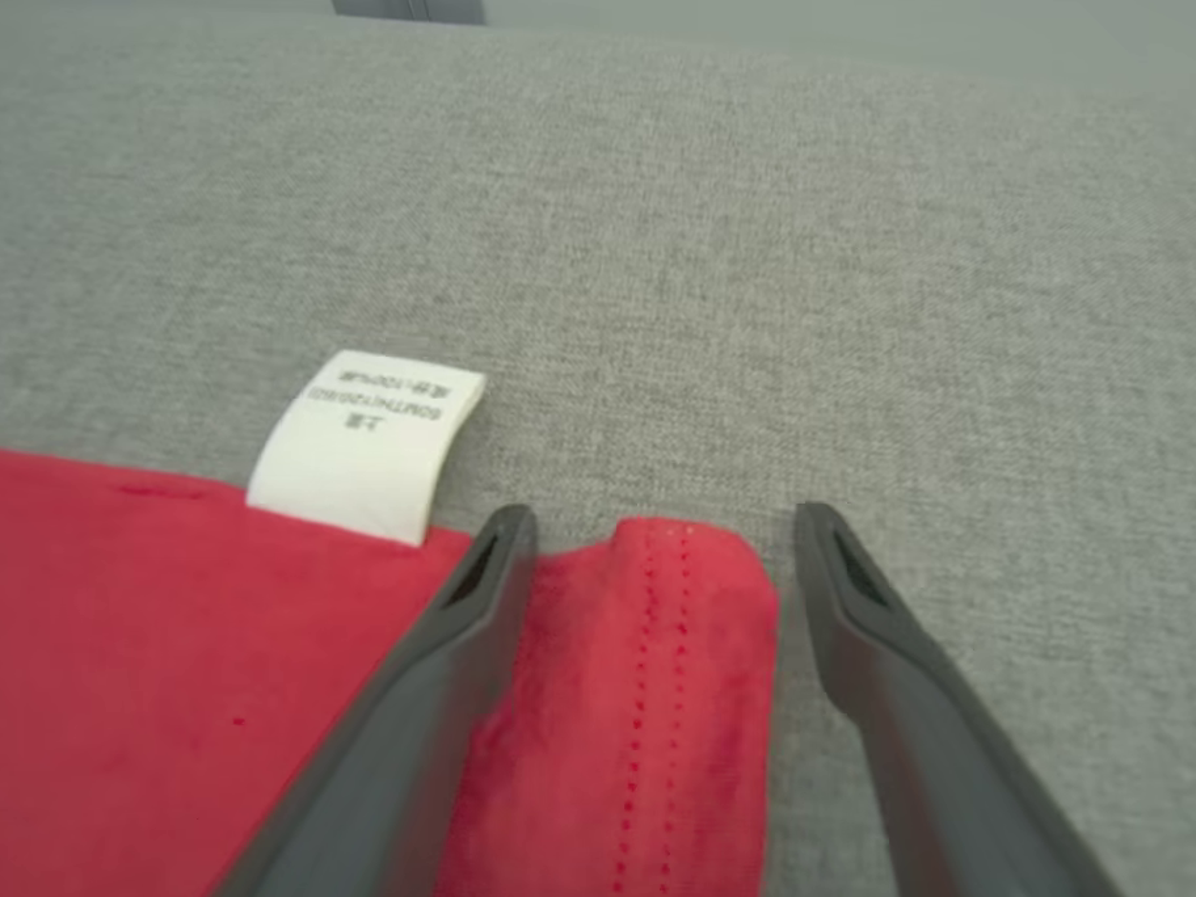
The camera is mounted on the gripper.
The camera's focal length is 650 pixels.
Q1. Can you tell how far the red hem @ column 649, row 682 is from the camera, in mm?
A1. Close to 86 millimetres.

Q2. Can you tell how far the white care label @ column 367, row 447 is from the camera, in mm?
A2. Close to 97 millimetres.

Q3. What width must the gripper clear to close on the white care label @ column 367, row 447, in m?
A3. 0.027 metres or so.

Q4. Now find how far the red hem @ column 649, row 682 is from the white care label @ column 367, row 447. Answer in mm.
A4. 54 millimetres or so.

